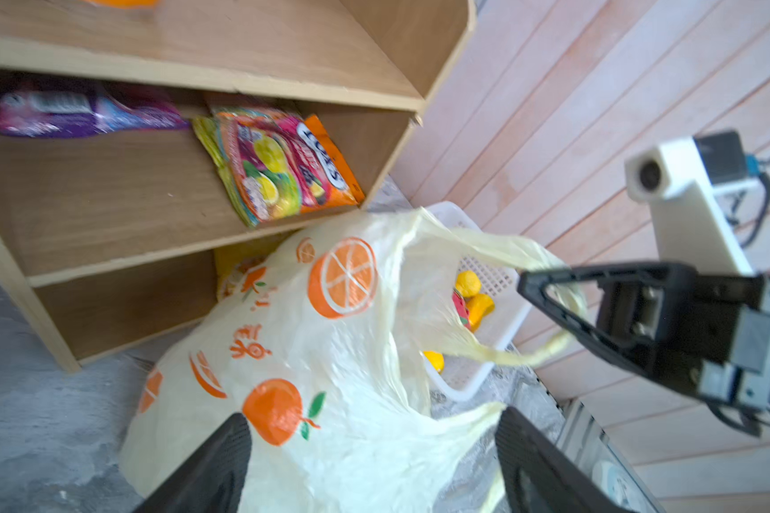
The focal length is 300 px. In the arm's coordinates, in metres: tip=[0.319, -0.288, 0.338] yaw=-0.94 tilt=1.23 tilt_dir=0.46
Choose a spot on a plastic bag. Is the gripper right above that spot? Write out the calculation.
Plastic bag: at (302, 354)
Where the gripper would land: (260, 492)
Gap right in the image ≈ 0.002 m
Gap up in the image ≈ 0.073 m
Image right, in the arm's axes = (cos(yaw), sin(yaw)) = (cos(-0.94), sin(-0.94)) = (0.590, -0.808)
Image up, in the arm's axes = (-sin(yaw), cos(yaw)) = (0.808, 0.590)
Move = gap right × image right + gap up × image up = 0.002 × (0.590, -0.808) + 0.073 × (0.808, 0.590) = (0.060, 0.041) m
New position = tip + move = (0.319, -0.288) + (0.060, 0.041) = (0.379, -0.247) m
Length of the move = √(0.060² + 0.041²) = 0.073 m
Lined up (within 0.02 m)? 0.073 ≥ 0.02, so no
